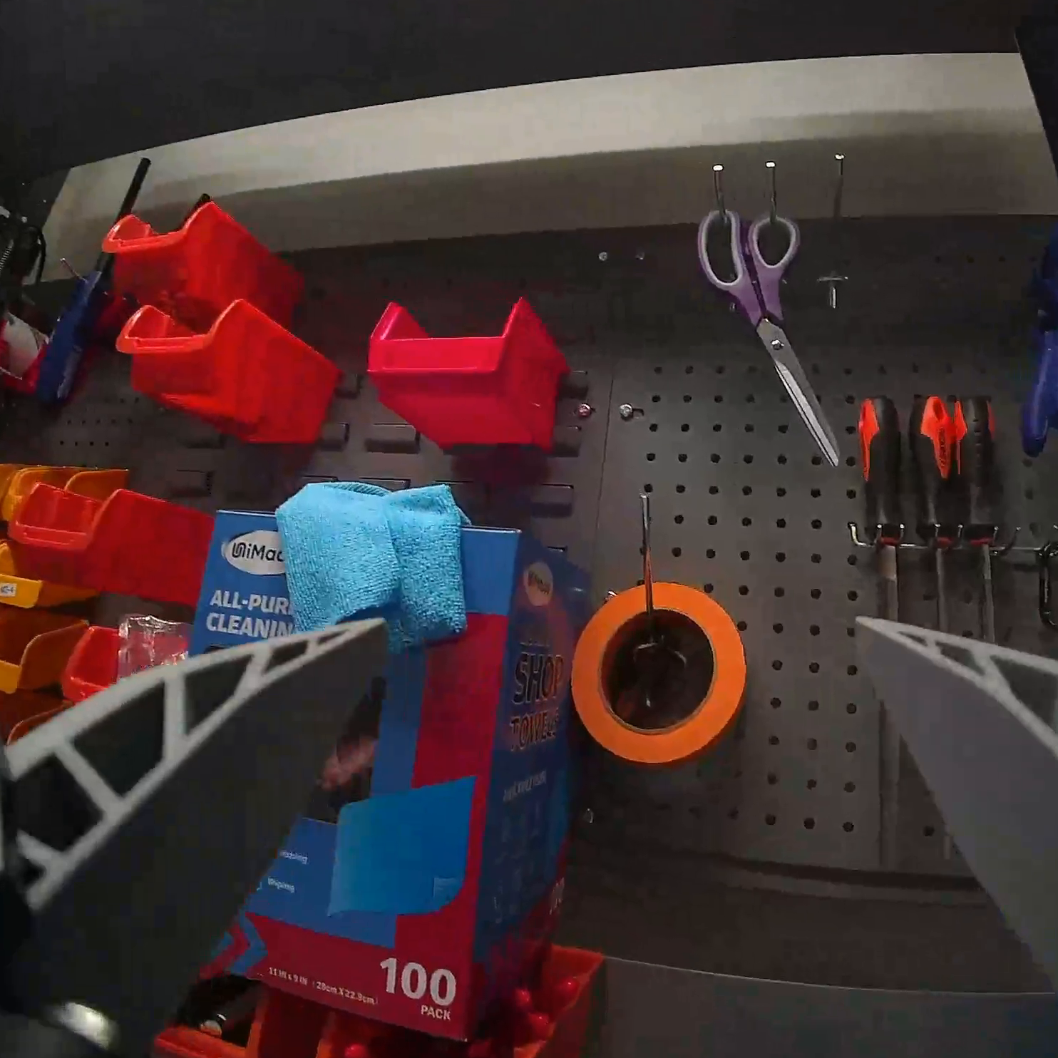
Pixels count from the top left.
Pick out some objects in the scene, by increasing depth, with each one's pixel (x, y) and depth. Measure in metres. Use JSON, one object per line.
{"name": "light blue cloth", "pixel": [353, 550], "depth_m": 0.329}
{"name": "orange tape roll", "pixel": [617, 627], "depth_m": 0.461}
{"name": "red plastic bin", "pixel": [502, 389], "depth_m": 0.461}
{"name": "red plastic bin", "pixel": [124, 542], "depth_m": 0.472}
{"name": "purple handled scissors", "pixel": [754, 286], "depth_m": 0.483}
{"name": "red plastic bin", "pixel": [247, 376], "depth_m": 0.519}
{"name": "red plastic bin", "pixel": [194, 271], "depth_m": 0.546}

